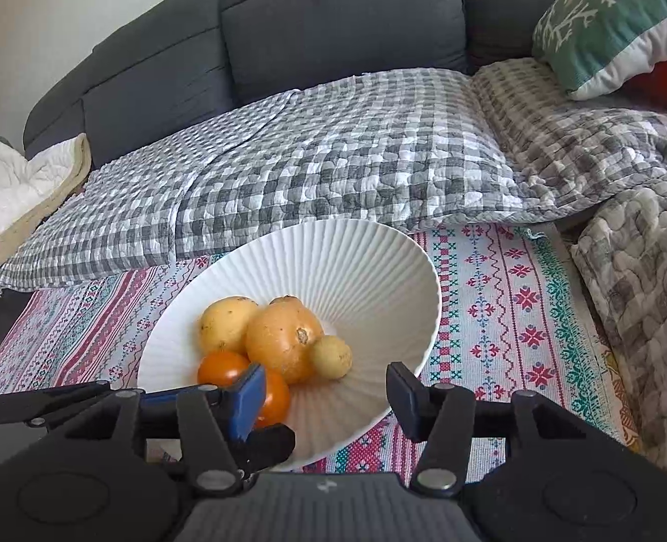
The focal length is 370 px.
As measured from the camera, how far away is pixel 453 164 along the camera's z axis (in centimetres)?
30.2

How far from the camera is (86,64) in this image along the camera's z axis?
959mm

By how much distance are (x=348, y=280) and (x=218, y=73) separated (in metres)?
0.81

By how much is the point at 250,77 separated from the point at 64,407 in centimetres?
84.6

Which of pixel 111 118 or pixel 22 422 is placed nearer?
pixel 22 422

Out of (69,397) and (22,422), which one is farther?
(69,397)

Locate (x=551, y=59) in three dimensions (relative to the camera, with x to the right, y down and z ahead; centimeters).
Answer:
(25.0, -24.4, 32.3)

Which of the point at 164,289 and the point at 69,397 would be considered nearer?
the point at 69,397

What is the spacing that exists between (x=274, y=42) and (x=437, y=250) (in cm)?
69.1

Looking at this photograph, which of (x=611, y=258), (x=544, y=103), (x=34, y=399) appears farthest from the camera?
(x=544, y=103)

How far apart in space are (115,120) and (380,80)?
815mm

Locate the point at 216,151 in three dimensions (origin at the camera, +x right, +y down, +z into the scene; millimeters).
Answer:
(-169, -175, 506)

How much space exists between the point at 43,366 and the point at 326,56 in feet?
2.47

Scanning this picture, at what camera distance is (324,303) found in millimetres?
274

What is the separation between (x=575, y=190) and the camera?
23.5cm

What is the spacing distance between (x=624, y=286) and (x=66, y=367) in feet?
1.65

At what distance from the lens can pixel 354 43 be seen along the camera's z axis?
0.67 m

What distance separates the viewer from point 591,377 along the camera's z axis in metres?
0.16

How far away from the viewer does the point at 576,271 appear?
0.22 m

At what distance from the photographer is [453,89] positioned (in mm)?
534

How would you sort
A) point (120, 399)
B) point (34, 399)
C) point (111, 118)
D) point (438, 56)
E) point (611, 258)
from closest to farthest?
point (120, 399) < point (34, 399) < point (611, 258) < point (438, 56) < point (111, 118)

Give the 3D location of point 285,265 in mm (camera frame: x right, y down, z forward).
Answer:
(-39, -4, 303)

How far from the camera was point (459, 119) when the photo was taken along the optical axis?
0.40 metres
